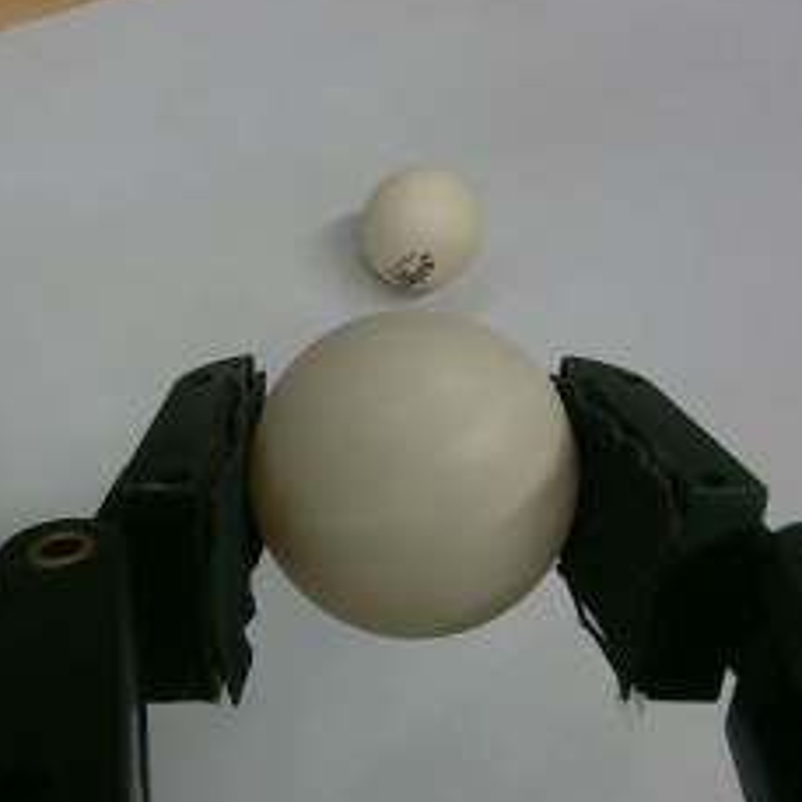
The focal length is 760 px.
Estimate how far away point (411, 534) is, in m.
0.079
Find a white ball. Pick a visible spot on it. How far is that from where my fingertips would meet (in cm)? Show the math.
Where the fingertips would meet: at (401, 446), depth ≈ 11.4 cm
White ball: at (422, 211), depth ≈ 23.8 cm
Forward = object depth - fingertip depth = 23.8 - 11.4 = 12.4 cm
Right of the fingertips ≈ 1.7 cm
Down from the fingertips ≈ -6.5 cm
Straight-line distance = sqrt(forward^2 + right^2 + down^2) = sqrt(12.4^2 + 1.7^2 + (-6.5)^2) = 14.1 cm
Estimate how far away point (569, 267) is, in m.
0.282
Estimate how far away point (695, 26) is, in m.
0.366
